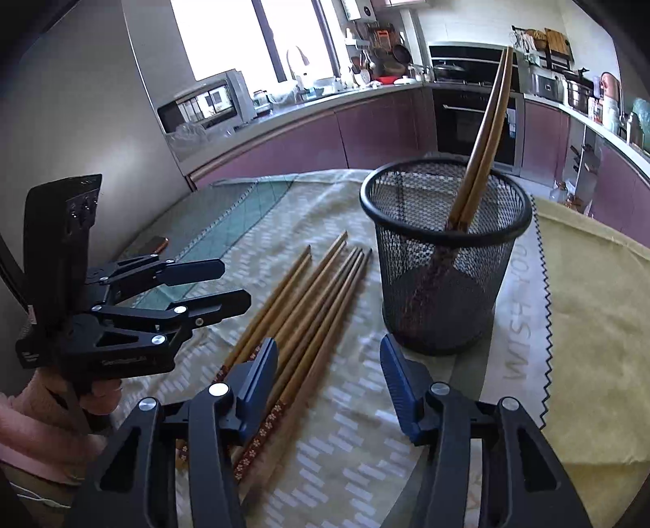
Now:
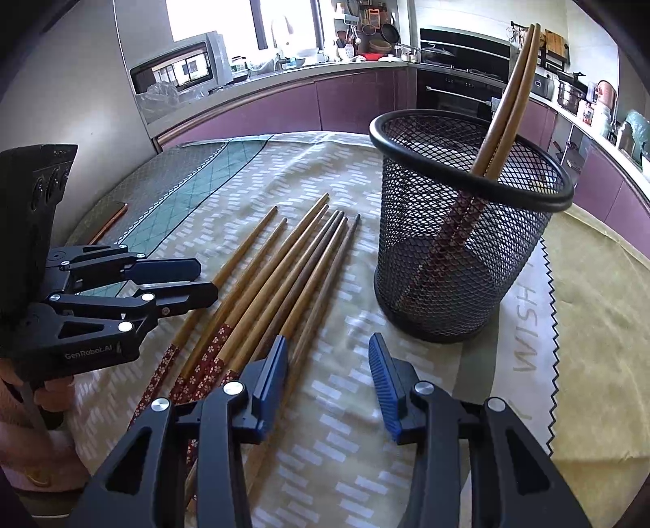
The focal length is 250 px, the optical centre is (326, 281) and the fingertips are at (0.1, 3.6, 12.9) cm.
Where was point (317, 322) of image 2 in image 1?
[333, 340]
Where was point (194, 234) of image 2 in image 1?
[232, 269]
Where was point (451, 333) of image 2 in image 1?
[445, 347]
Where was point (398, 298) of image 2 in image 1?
[398, 321]
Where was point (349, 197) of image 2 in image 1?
[364, 233]
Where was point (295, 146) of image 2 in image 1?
[318, 185]
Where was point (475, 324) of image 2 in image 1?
[467, 339]
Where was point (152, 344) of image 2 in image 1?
[198, 360]
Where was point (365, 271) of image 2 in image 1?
[374, 298]
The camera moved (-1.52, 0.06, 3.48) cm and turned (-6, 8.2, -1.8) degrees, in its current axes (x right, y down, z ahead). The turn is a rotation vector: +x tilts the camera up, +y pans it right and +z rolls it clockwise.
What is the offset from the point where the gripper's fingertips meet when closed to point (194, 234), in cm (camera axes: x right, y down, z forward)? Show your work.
Match in image 1: (232, 269)
Lens distortion: too large to triangulate
Depth by eye ≈ 21.2 cm
Right of the camera ≈ -12.7 cm
Down from the camera ≈ -4.5 cm
Offset = (right, down, depth) - fingertips = (-12.7, -4.5, 21.2) - (0.1, 3.6, 12.9) = (-12.8, -8.1, 8.3) cm
Is that point where the fingertips would close? no
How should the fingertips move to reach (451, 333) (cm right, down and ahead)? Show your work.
Match in image 1: (445, 347)
Lens distortion: significant, but it mostly cancels in the depth
With the camera's turn undone = (445, 347) rotated by (6, -8.2, 1.8) degrees = (400, 320)
Disparity in x = 400 - 451 = -51 px
Pixels from centre = 400 - 326 = 74 px
Depth = (focal length × move right - pixels from centre × move ahead) / disparity = (250 × (-1.52) - 74 × 3.48) / (-51) = (-380 - 257.52) / (-51) = -637.52 / (-51) = 12.5 cm
Right of the camera ≈ 7.0 cm
Down from the camera ≈ 2.9 cm
Offset = (right, down, depth) - fingertips = (7.0, 2.9, 12.5) - (0.1, 3.6, 12.9) = (6.9, -0.7, -0.4) cm
Is that point where the fingertips would close? no
